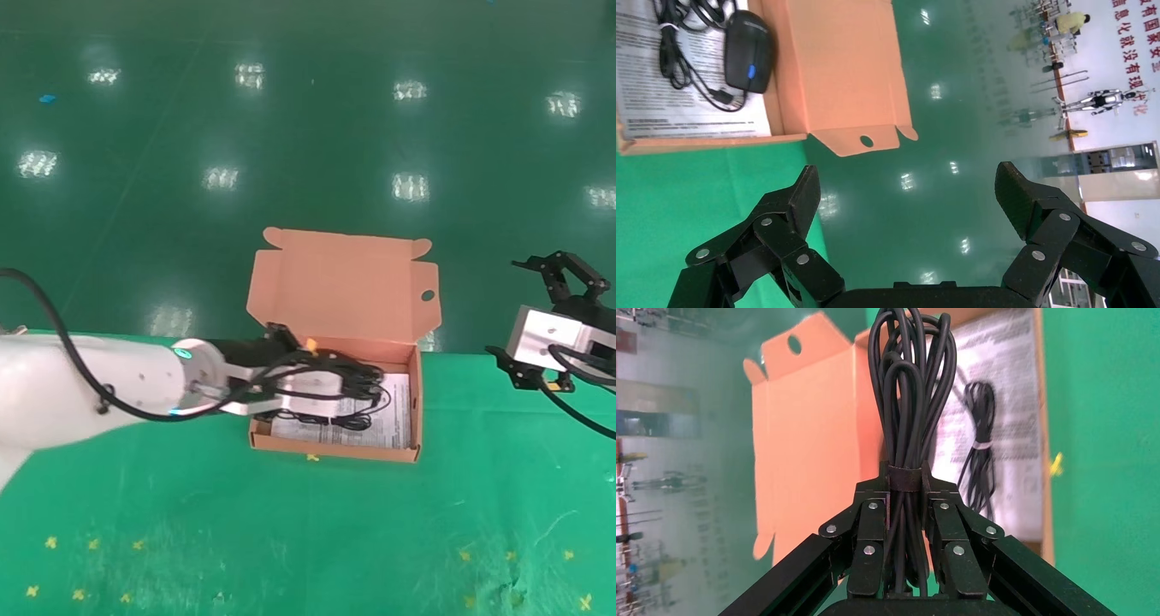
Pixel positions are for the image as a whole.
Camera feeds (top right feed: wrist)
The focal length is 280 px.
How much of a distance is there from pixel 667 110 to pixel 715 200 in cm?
10.9

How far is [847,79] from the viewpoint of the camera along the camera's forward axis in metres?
0.418

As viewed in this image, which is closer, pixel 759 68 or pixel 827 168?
pixel 759 68

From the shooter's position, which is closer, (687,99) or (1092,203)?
(687,99)

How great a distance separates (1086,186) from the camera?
4379mm

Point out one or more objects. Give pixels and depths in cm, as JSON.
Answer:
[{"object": "mouse", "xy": [748, 51], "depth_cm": 34.6}]

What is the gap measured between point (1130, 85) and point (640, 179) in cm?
538.8

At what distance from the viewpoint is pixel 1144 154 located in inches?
156.95

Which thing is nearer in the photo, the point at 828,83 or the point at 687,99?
the point at 687,99

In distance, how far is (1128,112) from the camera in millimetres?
4042

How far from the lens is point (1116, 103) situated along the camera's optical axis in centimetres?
408.5

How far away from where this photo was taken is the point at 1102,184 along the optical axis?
14.028 ft

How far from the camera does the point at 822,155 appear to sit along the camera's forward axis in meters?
0.463

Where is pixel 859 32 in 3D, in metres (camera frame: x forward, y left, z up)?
(0.448, 0.049, 0.200)

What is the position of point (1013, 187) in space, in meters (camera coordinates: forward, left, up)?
(0.128, -0.057, -0.014)

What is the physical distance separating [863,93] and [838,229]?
227mm

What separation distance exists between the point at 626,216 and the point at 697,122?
0.113 meters

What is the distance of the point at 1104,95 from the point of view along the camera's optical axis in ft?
13.618
